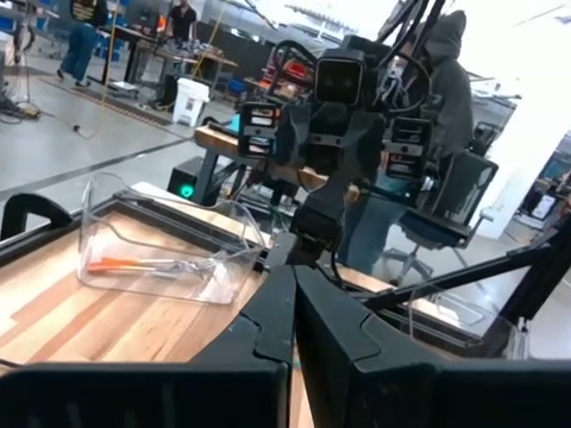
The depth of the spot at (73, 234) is twenty-three inches.
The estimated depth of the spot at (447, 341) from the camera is twenty-seven inches.
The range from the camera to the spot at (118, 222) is twenty-six inches.
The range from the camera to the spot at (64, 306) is eighteen inches.
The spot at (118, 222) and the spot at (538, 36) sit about two hundred thirteen inches from each other.
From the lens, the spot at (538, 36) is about one hundred seventy-nine inches away.
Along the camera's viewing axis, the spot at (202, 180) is seventy-six inches out.
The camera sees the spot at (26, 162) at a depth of one hundred eleven inches.
